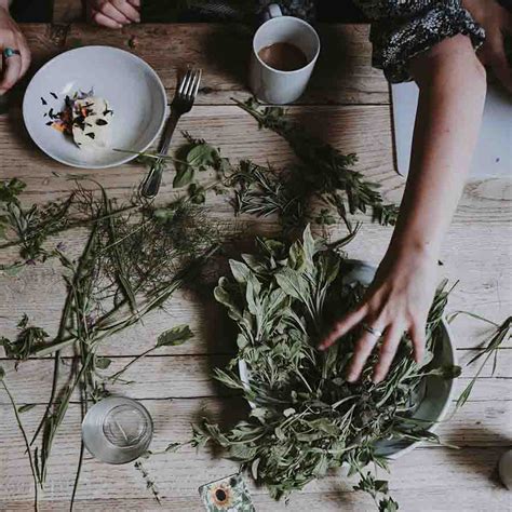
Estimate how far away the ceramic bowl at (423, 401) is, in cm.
93.6
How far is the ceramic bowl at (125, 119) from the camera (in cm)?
106.5
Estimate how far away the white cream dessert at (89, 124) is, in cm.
104.0
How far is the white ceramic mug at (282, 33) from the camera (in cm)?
102.4
